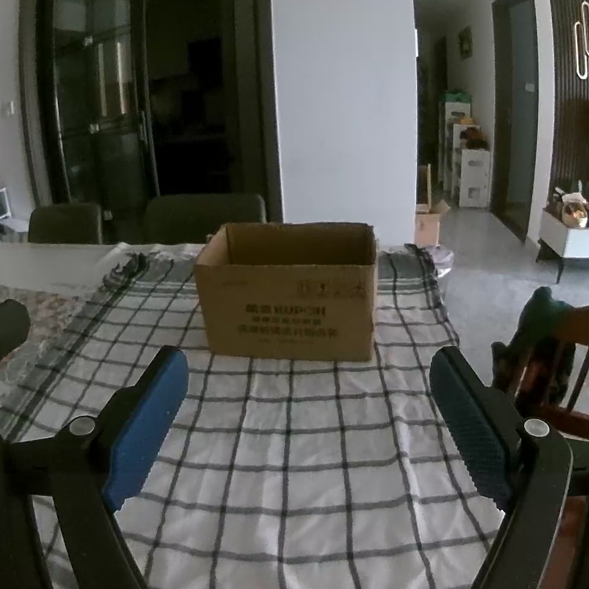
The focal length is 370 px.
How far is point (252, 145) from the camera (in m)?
1.718
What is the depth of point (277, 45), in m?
1.398
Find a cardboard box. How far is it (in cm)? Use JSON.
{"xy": [281, 292], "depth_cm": 45.7}
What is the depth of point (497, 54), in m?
2.829
